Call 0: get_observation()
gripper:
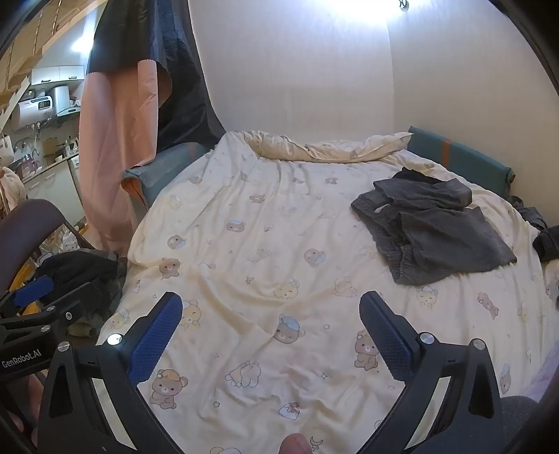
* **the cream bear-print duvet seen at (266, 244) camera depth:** 511 mm
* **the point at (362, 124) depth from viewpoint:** 1496 mm
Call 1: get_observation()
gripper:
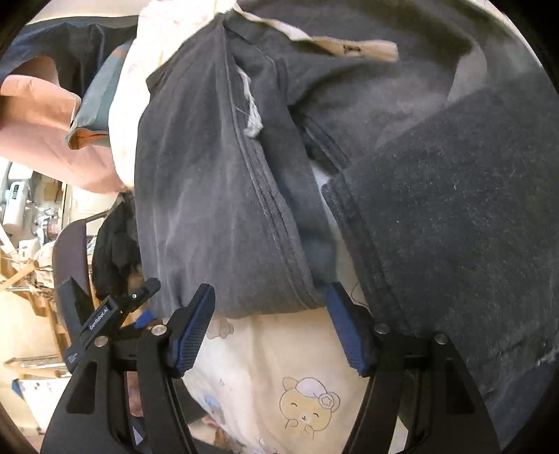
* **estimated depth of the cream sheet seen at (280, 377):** 163 mm
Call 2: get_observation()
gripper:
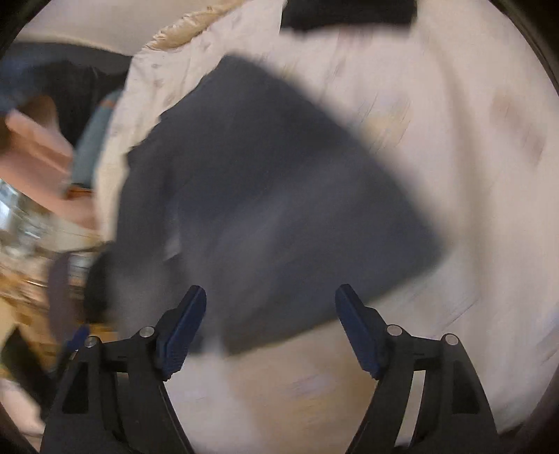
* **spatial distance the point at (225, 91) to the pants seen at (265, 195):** 208 mm
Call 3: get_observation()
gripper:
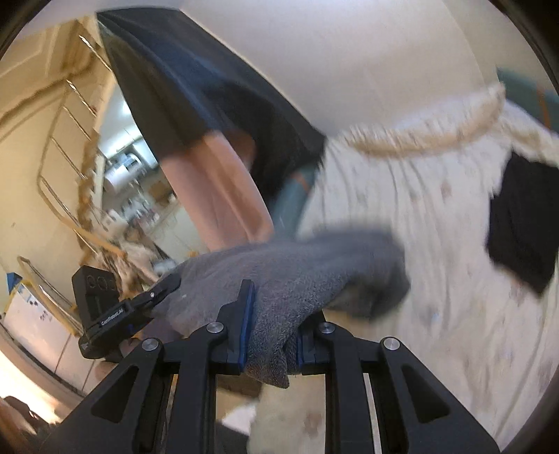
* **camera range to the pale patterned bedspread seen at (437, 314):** 370 mm
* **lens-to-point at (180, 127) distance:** 666 mm
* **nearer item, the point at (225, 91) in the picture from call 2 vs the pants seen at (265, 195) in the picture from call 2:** the pants seen at (265, 195) in the picture from call 2
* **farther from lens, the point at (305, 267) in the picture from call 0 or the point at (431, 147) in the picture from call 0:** the point at (431, 147) in the picture from call 0
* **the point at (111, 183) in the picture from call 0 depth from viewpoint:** 645 mm
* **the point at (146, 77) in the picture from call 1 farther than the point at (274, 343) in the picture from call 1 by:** 190 mm
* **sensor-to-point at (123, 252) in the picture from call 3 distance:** 1179 mm
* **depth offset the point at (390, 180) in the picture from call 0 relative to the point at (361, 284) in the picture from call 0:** 269 mm
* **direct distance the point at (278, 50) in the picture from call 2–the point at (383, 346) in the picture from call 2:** 412 mm
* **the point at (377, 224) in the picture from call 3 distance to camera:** 699 mm
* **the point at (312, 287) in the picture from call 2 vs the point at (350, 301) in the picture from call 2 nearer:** the point at (350, 301) in the picture from call 2
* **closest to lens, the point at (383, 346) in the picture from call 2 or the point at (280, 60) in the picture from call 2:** the point at (383, 346) in the picture from call 2
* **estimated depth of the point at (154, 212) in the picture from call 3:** 2495 mm
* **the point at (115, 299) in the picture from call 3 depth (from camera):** 220 mm
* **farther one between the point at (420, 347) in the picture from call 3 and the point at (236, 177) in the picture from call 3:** the point at (236, 177) in the picture from call 3
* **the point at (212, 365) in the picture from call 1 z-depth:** 226 mm
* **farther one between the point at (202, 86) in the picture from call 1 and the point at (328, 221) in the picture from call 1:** the point at (202, 86) in the picture from call 1
